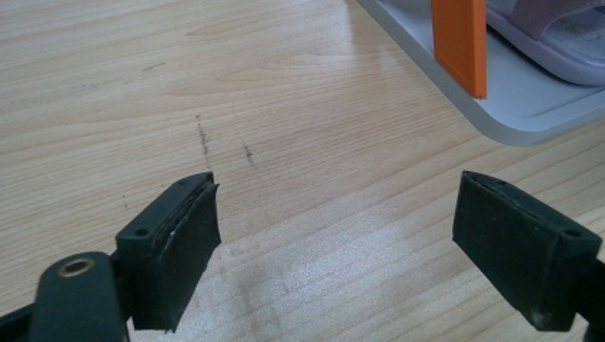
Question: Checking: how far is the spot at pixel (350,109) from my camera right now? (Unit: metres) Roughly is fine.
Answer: Maybe 0.18 metres.

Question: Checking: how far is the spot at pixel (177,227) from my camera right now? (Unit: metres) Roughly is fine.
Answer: Maybe 0.07 metres.

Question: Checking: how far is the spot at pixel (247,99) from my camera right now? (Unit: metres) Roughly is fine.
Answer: Maybe 0.18 metres.

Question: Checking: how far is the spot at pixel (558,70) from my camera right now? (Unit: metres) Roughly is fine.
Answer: Maybe 0.17 metres.

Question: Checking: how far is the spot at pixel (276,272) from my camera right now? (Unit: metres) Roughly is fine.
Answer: Maybe 0.13 metres.

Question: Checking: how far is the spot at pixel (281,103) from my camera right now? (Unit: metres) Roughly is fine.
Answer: Maybe 0.18 metres.

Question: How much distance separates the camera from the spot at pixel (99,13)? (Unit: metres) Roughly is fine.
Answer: I'd estimate 0.23 metres.

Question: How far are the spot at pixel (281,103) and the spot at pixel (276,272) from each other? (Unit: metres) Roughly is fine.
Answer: It comes to 0.10 metres.

